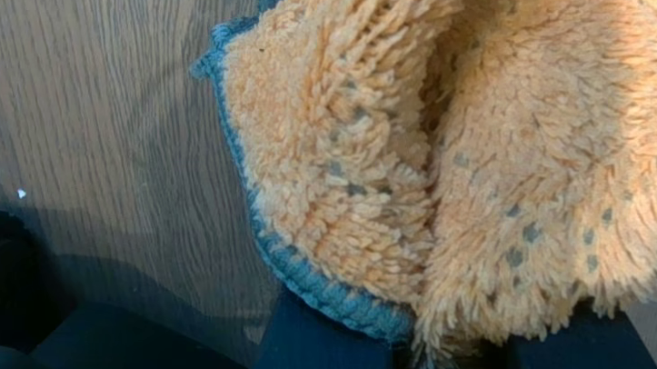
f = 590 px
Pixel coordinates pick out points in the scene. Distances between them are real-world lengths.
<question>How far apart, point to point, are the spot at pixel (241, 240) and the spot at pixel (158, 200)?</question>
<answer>0.073 metres</answer>
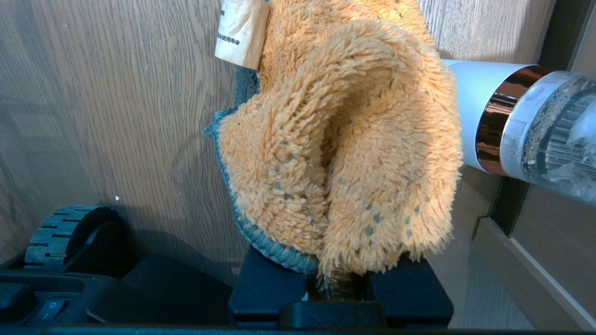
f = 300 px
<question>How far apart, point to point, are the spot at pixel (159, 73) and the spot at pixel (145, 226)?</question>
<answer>0.252 metres</answer>
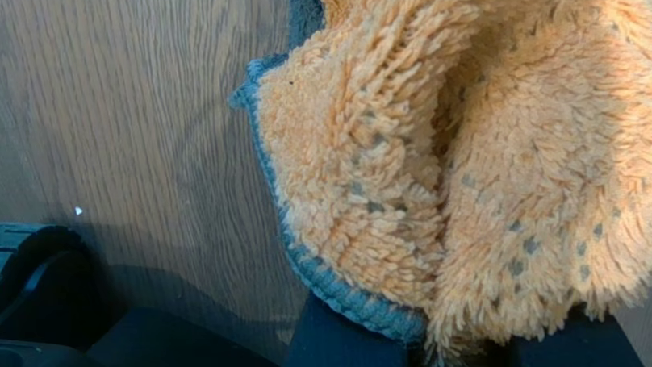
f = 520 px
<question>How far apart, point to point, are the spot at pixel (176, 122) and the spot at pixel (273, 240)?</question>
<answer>0.135 metres</answer>
